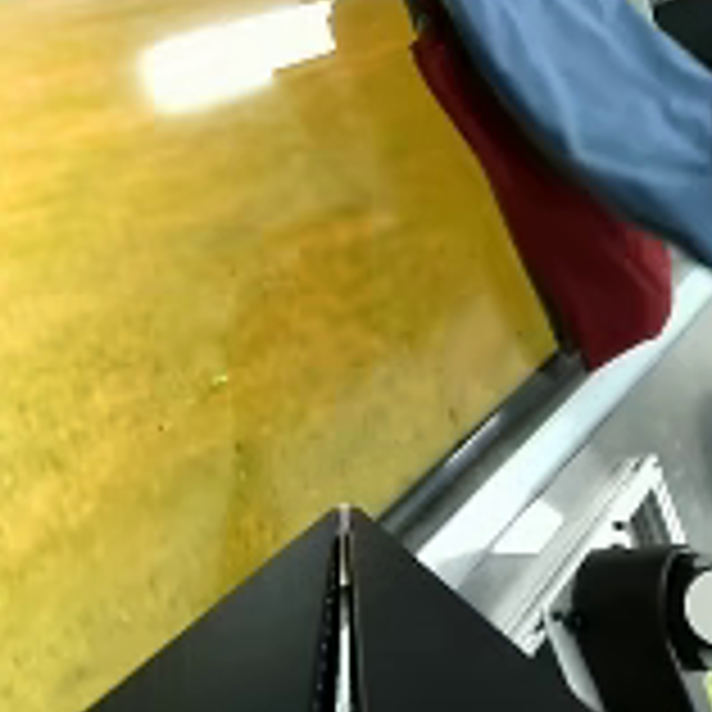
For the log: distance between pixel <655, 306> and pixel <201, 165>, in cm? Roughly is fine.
43 cm.
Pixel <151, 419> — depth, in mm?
577 mm.
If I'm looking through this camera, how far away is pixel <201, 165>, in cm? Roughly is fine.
63 cm.
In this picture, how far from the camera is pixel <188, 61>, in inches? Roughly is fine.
25 in.
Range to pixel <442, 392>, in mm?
783 mm.
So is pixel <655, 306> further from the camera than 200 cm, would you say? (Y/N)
N.
